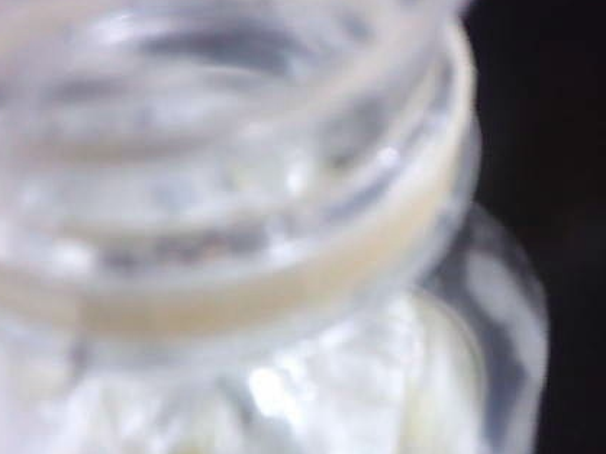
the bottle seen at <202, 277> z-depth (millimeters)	228
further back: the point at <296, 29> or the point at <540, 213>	point at <296, 29>
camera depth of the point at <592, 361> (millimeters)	215
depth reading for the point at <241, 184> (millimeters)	246
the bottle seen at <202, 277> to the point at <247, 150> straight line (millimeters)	53
